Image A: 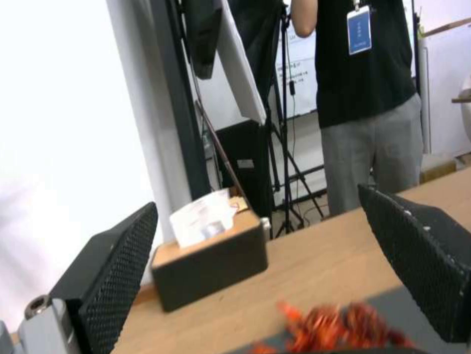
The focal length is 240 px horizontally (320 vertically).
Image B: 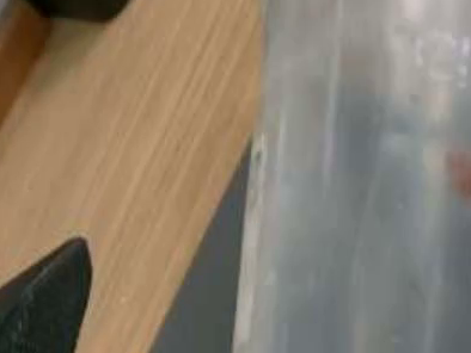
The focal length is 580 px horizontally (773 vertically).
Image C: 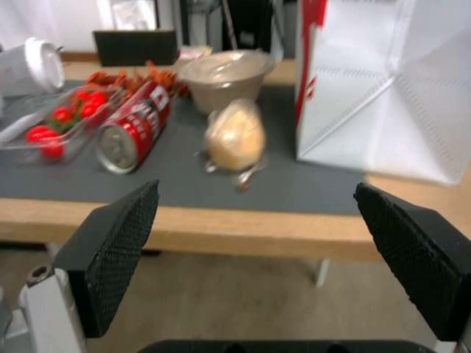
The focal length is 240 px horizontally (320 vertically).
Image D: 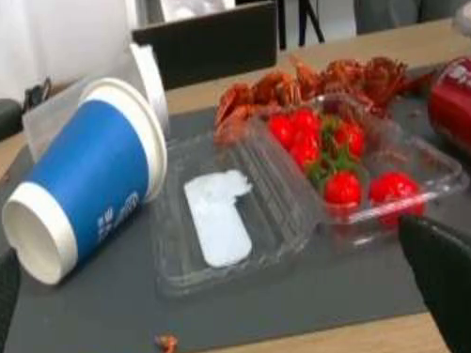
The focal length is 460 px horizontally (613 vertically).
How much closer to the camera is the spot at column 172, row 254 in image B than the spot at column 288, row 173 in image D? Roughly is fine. 7 cm.
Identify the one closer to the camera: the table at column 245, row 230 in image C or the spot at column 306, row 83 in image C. The table at column 245, row 230 in image C.
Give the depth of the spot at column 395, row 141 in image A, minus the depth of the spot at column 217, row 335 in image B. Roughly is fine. 67 cm.
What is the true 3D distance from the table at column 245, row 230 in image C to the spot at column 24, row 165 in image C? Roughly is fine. About 32 cm.
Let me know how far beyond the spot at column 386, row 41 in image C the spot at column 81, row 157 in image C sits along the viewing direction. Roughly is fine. About 9 cm.
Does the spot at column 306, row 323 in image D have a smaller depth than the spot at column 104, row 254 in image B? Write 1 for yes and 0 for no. 1
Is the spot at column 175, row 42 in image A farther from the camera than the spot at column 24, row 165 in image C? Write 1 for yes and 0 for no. 1
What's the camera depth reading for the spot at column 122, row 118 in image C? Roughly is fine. About 30 cm.
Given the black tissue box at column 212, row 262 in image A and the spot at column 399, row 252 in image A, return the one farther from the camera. The black tissue box at column 212, row 262 in image A.
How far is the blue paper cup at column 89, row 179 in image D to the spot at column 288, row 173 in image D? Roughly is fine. About 15 cm.
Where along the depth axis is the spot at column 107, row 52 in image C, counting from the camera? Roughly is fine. About 71 cm.
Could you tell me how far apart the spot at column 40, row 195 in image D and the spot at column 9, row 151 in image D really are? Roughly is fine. About 33 cm.
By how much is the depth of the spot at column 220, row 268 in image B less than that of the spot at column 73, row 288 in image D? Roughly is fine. 4 cm.
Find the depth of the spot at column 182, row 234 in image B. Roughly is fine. About 29 cm.
